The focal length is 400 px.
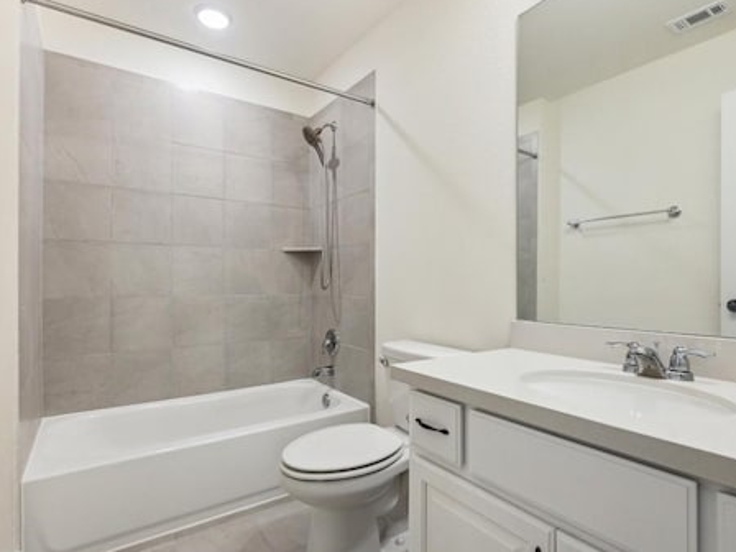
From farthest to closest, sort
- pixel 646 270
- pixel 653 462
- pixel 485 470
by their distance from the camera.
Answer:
pixel 646 270
pixel 485 470
pixel 653 462

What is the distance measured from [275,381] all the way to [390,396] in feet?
3.45

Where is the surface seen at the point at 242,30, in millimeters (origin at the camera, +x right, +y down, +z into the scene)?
(-691, -1345, 2212)

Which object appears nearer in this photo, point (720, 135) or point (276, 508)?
point (720, 135)

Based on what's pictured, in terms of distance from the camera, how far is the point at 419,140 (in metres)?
1.90

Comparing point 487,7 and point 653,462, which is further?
point 487,7

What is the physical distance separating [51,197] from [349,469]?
6.57 feet

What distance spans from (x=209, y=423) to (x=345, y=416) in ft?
2.79

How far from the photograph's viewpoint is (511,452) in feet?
2.70

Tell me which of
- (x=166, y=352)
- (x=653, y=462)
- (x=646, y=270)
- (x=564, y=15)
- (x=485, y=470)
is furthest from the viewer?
(x=166, y=352)

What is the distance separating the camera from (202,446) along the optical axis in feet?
5.58

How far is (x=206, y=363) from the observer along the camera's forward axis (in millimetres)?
2434

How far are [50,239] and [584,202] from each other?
2.44 metres

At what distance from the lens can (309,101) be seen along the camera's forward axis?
110 inches

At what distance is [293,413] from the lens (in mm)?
2572

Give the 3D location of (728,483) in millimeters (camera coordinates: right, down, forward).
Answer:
(497, 288, 538)

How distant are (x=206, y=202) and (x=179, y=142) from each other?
373 millimetres

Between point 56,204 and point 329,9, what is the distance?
67.6 inches

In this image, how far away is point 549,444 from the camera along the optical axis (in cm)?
76

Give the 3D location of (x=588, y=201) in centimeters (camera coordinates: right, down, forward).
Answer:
(72, -24, 130)

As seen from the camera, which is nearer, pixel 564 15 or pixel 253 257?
pixel 564 15

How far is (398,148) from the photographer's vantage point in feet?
6.67

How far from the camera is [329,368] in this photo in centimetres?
255
